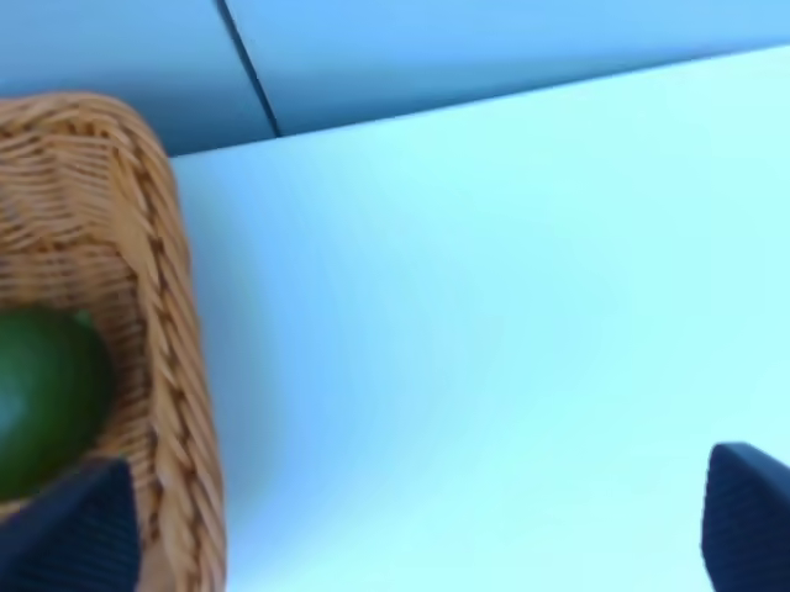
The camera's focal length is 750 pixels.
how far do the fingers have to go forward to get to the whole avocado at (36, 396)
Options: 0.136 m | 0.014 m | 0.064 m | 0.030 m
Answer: 0.136 m
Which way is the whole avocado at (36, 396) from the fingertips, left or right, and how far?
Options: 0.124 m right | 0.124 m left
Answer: 0.124 m left
